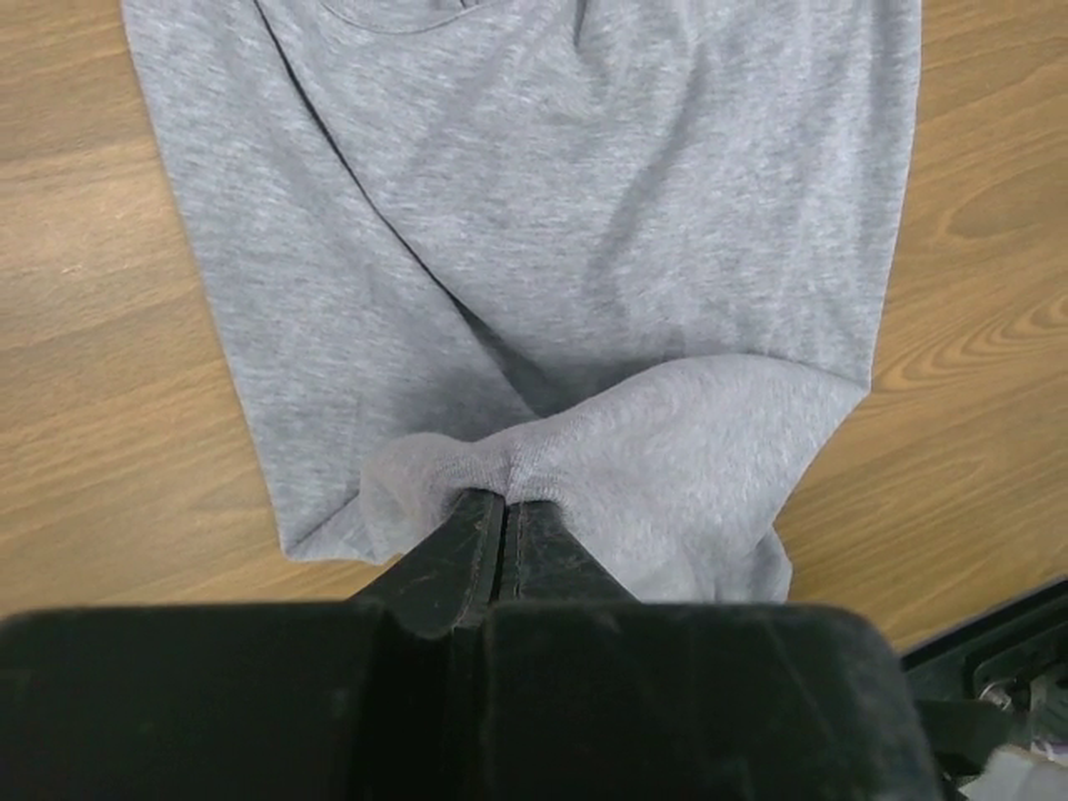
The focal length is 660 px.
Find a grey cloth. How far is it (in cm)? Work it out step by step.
Position in the image: (558, 251)
Edges: (211, 300), (881, 300)
Size in pixels = 881 − 211 = 670 px
Real size ≈ 29.8 cm
Depth = focal length × real size ÷ size in pixels = 660 × 29.8 ÷ 670 = 29.4 cm
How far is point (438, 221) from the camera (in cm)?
25.3
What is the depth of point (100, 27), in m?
0.210
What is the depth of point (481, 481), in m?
0.131
